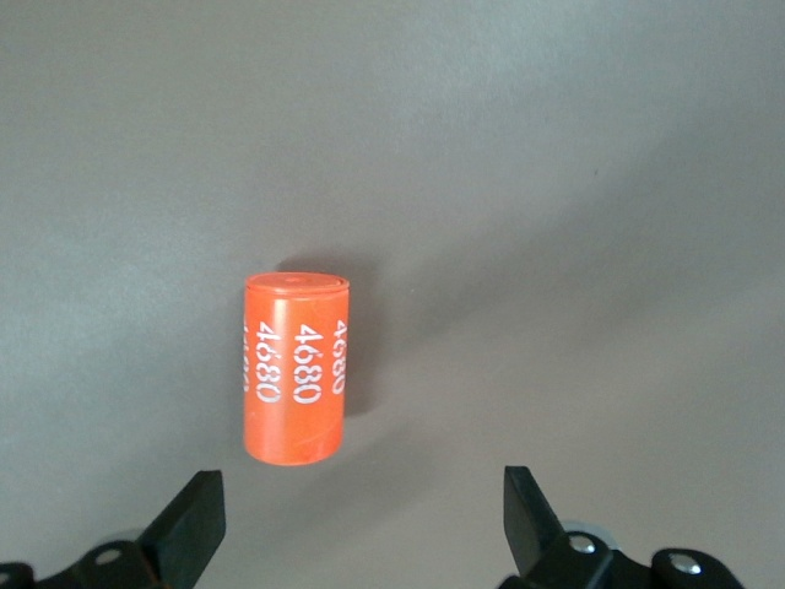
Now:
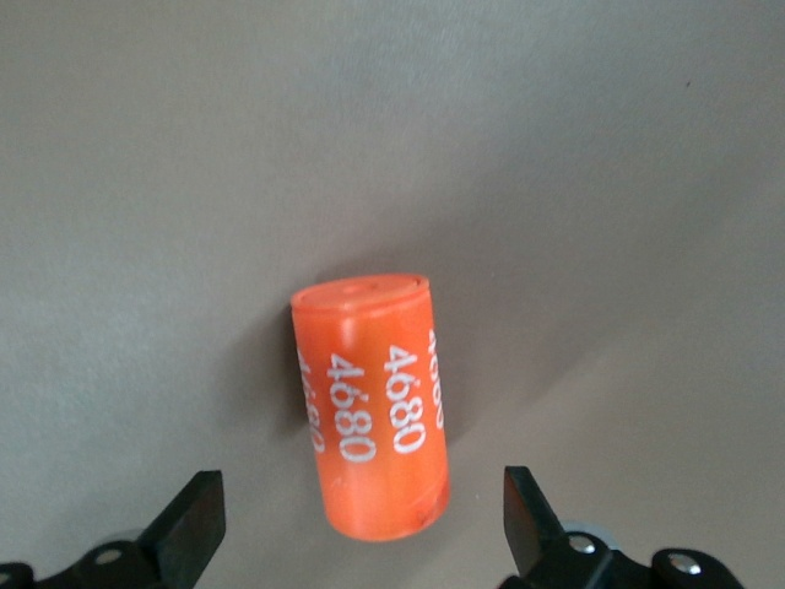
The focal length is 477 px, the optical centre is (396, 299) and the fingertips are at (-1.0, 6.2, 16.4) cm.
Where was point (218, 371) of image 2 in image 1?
[190, 320]
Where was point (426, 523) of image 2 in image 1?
[310, 460]
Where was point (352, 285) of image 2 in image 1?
[293, 277]
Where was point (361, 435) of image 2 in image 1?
[272, 383]
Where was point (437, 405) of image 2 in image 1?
[336, 375]
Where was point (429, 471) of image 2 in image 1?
[320, 421]
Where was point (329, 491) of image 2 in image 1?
[246, 421]
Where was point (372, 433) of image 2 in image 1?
[279, 383]
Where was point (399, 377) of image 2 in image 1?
[305, 347]
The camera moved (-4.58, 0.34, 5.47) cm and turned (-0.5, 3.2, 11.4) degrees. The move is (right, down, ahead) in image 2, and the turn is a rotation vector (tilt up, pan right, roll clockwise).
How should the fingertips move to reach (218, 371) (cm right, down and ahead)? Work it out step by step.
Match in image 1: (190, 320)
Lens distortion: small
Corrected for the turn = (190, 320) rotated by (0.5, -3.2, -11.4) degrees = (166, 360)
Parallax in x = 166 - 218 = -52 px
Pixels from centre = 166 - 396 = -230 px
Depth = (focal length * move right - pixels from centre * move ahead) / parallax = (477 * (-4.58) - (-230) * 5.47) / (-52) = (-2184.66 - (-1258.1)) / (-52) = -926.56 / (-52) = 17.8 cm
Right of the camera = (x - centre x) * depth / focal length = (218 - 396) * 17.8 / 477 = -6.6 cm
Down from the camera = (y - centre y) * depth / focal length = (371 - 299) * 17.8 / 477 = 2.7 cm
Offset = (right, down, depth) - fingertips = (-6.6, 2.7, 17.8) - (-1.0, 6.2, 16.4) = (-5.6, -3.5, 1.4) cm
Between the fingers? no
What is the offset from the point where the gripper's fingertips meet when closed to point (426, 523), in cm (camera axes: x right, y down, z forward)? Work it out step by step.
Match in image 1: (310, 460)
Lens distortion: small
Corrected for the turn = (310, 460) rotated by (0.5, -3.2, -11.4) degrees = (316, 473)
Parallax in x = 316 - 426 = -110 px
Pixels from centre = 316 - 396 = -80 px
Depth = (focal length * move right - pixels from centre * move ahead) / parallax = (477 * (-4.58) - (-80) * 5.47) / (-110) = (-2184.66 - (-437.6)) / (-110) = -1747.06 / (-110) = 15.9 cm
Right of the camera = (x - centre x) * depth / focal length = (426 - 396) * 15.9 / 477 = 1.0 cm
Down from the camera = (y - centre y) * depth / focal length = (523 - 299) * 15.9 / 477 = 7.5 cm
Offset = (right, down, depth) - fingertips = (1.0, 7.5, 15.9) - (-1.0, 6.2, 16.4) = (2.0, 1.3, -0.5) cm
Between the fingers? maybe
